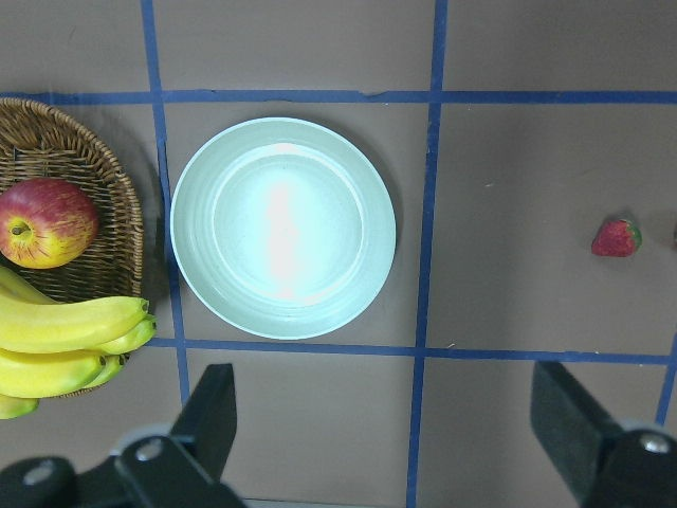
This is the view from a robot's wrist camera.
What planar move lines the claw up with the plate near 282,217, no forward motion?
76 mm left, then 10 mm up.
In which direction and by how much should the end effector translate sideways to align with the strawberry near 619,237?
210 mm right.
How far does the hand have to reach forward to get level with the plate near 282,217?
292 mm.
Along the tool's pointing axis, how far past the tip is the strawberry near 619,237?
263 mm.
